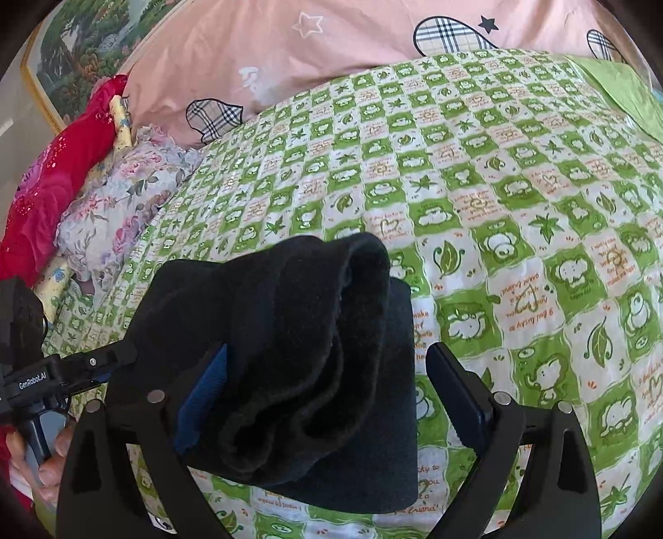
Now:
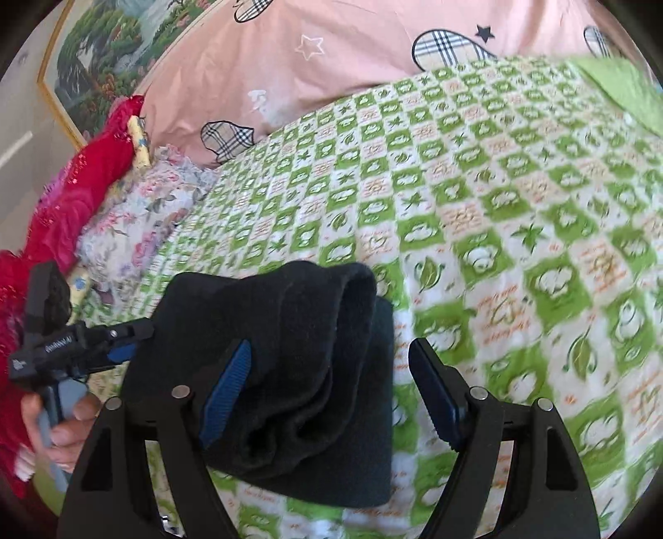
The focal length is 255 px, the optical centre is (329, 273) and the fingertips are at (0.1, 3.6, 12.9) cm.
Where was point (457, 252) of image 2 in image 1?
[476, 238]
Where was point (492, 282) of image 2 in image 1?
[514, 270]
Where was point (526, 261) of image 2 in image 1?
[544, 250]
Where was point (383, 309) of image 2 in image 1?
[399, 291]
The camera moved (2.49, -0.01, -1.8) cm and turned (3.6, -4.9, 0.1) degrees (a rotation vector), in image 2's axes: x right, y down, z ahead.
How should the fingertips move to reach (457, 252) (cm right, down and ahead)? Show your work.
In image 1: (476, 238)
Lens distortion: too large to triangulate
Depth ≈ 17.0 cm
Right of the camera ≈ 9.5 cm
Down from the camera ≈ -1.5 cm
From the fingertips = (right, down, depth) − fingertips = (9.5, -1.5, 17.0) − (0.1, 3.6, 12.9) = (9.4, -5.1, 4.1) cm
Between the fingers? no
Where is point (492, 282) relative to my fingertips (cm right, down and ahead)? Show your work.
In image 1: (514, 270)
Lens distortion: too large to triangulate
Depth ≈ 14.0 cm
Right of the camera ≈ 10.6 cm
Down from the camera ≈ 0.6 cm
From the fingertips = (right, down, depth) − fingertips = (10.6, 0.6, 14.0) − (0.1, 3.6, 12.9) = (10.5, -3.0, 1.1) cm
Between the fingers? no
